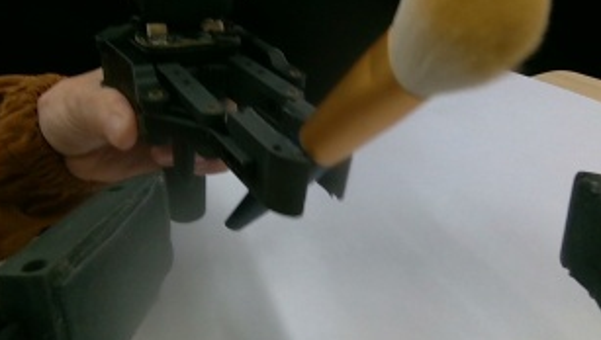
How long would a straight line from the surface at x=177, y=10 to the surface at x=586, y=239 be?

7 inches.

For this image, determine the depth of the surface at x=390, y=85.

4 inches.

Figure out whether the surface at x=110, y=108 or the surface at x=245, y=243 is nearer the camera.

The surface at x=110, y=108.

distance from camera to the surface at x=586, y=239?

3 inches.

